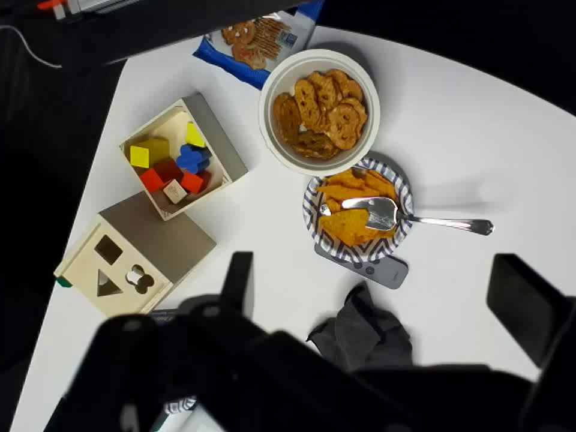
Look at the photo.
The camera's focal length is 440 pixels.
Query: Depth-wise, the spot at (x=4, y=86) or the spot at (x=275, y=108): which comes first? Tell me briefly.
Result: Should be the spot at (x=275, y=108).
Query: Please tell me the depth of the silver spoon seen at (x=454, y=224) as seen from the camera. Answer in cm. Tell me briefly.
Result: 58 centimetres or so.
Query: Estimate the distance from the camera to the spot at (x=280, y=45). Answer in cm. Tell me briefly.
Result: 56 centimetres, roughly.
Query: In this picture, how far from the camera is the spot at (x=531, y=150)? Answer in cm. Tell me briefly.
Result: 54 centimetres.
Query: What's the camera depth reading for the spot at (x=172, y=228)? Answer in cm. Tell me briefly.
Result: 67 centimetres from the camera.
Query: is the spot at (x=516, y=167) closer than 40 centimetres to the camera
Return a boolean.
Result: False
Query: What's the camera depth reading for the spot at (x=441, y=76)? Answer in cm. Tell me briefly.
Result: 55 centimetres.
Query: I need the actual distance from the silver spoon seen at (x=454, y=224) to the spot at (x=275, y=108), not the on-screen one. Answer in cm. Tell me briefly.
Result: Estimated: 28 centimetres.
